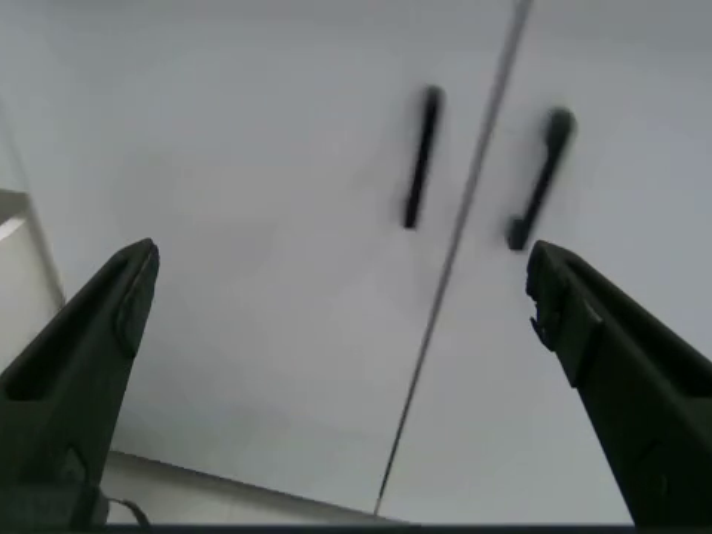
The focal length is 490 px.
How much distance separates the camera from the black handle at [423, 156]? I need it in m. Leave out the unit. 0.354
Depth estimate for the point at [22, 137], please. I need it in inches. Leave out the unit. 15.6
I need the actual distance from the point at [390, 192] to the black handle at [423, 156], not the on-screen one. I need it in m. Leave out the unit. 0.054
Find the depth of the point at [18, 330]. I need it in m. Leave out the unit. 0.482
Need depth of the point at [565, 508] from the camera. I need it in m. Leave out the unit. 0.652
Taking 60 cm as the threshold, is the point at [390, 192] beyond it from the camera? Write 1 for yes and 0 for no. 0
